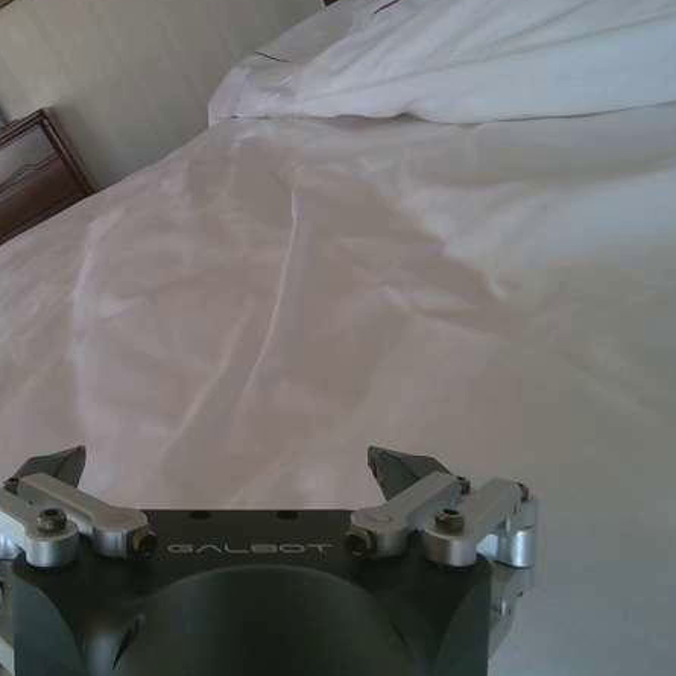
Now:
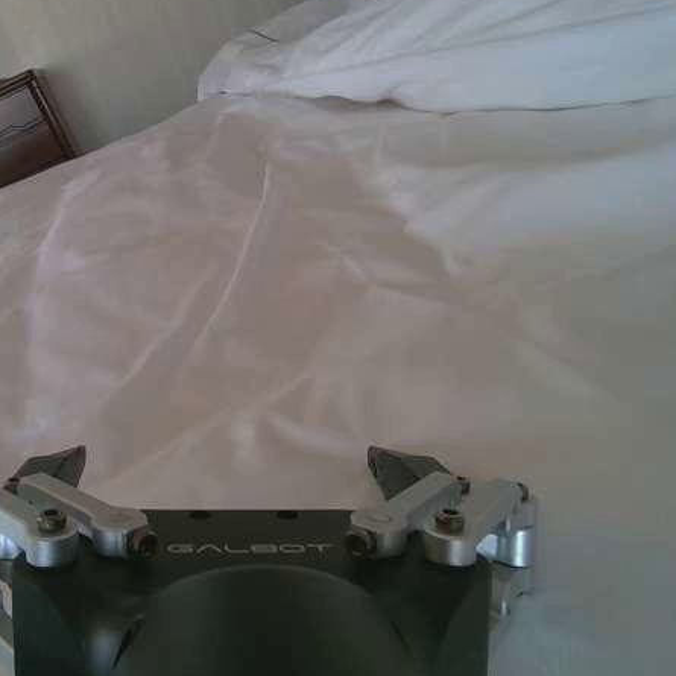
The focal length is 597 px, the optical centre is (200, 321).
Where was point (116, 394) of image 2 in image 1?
[172, 445]
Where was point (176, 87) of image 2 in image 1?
[184, 111]
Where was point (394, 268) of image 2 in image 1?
[438, 295]
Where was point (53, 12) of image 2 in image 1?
[58, 51]
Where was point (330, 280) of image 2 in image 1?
[373, 312]
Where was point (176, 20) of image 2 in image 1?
[179, 46]
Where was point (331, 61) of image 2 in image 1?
[344, 81]
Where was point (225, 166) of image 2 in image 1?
[249, 196]
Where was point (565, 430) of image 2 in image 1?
[652, 473]
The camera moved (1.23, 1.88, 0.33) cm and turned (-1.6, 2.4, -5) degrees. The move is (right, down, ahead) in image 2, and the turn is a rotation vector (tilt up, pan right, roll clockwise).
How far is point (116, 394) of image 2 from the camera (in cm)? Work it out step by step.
In image 1: (172, 445)
Lens distortion: small
Without the rotation = (172, 445) rotated by (1.6, -2.4, 5) degrees = (137, 424)
Disparity in y = 424 - 394 = 30 px
Pixels from centre = 424 - 321 = 103 px
Depth = (focal length * move down - pixels from centre * move ahead) / disparity = (597 * 1.88 - 103 * 0.33) / 30 = (1122.36 - 33.99) / 30 = 1088.37 / 30 = 36.3 cm
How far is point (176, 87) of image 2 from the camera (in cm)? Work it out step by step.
In image 1: (184, 111)
Lens distortion: small
Without the rotation = (184, 111) rotated by (1.6, -2.4, 5) degrees = (178, 90)
Disparity in y = 90 - 87 = 3 px, too small to triangulate
Depth by eye ≈ 326.4 cm
